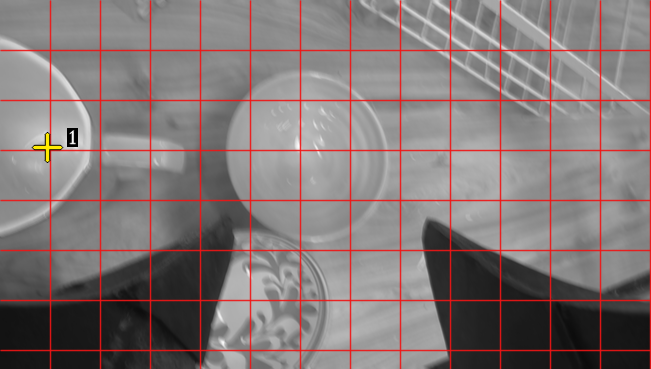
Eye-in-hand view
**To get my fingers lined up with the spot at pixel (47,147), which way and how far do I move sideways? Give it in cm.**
Left 18.8 cm.

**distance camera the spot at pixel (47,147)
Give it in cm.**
About 21.8 cm.

